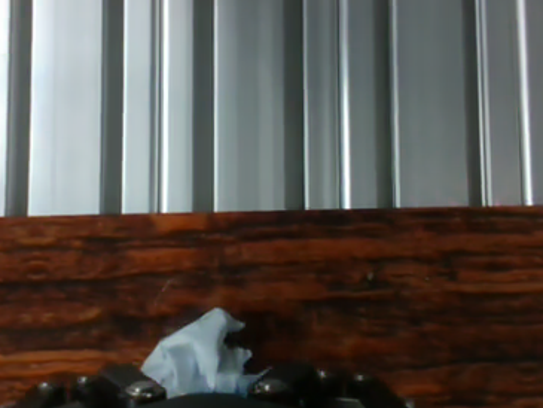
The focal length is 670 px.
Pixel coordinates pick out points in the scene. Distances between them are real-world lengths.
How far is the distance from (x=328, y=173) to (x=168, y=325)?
95 mm

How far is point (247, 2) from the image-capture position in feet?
0.976

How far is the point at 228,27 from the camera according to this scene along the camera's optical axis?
0.971 ft

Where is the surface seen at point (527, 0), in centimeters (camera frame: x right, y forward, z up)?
(11.4, 31.0, 9.1)

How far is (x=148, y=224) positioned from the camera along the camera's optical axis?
11.24 inches

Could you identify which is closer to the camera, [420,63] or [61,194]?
[61,194]

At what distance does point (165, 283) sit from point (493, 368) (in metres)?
0.144

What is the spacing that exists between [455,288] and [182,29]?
0.164 m

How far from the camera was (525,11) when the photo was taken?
31.0cm

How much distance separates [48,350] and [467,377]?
178mm

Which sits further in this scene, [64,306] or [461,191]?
[461,191]

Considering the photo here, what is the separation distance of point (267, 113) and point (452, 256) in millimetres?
101

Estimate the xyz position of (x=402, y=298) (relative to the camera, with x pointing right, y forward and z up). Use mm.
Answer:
(56, 295, -40)

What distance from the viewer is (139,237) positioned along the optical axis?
0.285 m

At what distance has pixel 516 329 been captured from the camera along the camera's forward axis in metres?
0.299

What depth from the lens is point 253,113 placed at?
295 millimetres

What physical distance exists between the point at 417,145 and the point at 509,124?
42 millimetres

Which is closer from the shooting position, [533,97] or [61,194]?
[61,194]

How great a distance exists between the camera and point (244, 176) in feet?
0.959

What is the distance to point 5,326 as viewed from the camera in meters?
0.277

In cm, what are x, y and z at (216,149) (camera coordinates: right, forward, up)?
(-2.4, 29.2, 2.4)
